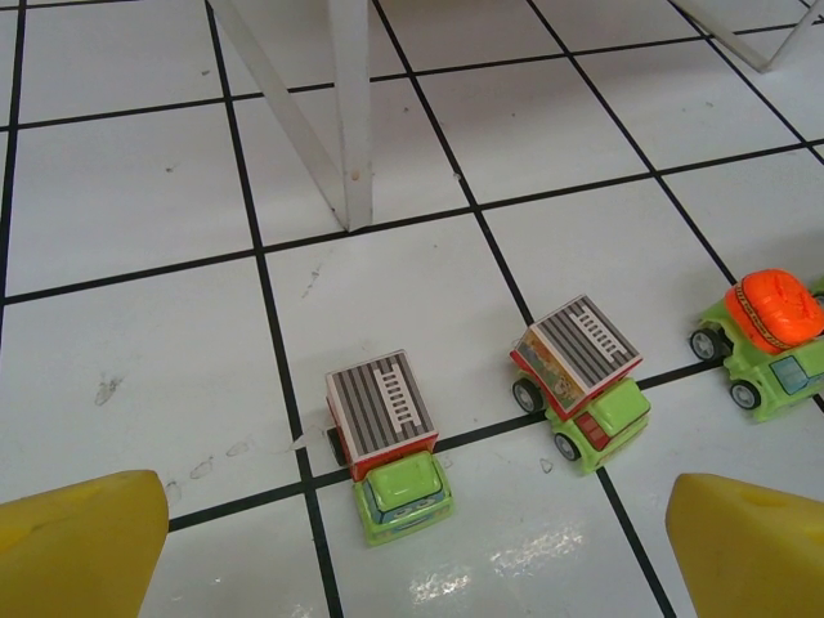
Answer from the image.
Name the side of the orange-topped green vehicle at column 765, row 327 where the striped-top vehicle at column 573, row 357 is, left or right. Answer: Left.
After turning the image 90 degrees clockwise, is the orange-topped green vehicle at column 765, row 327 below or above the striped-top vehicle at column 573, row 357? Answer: Below.
